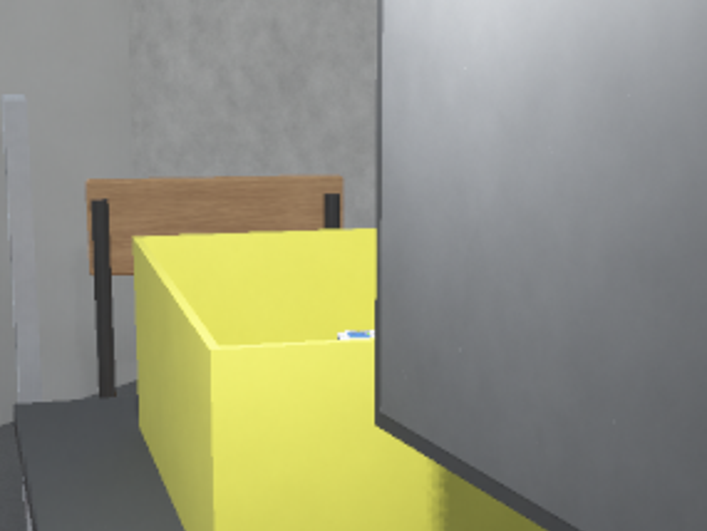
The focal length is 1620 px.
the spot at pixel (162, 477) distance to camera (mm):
1297
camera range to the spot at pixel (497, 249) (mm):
856
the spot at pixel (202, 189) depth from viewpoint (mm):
2682
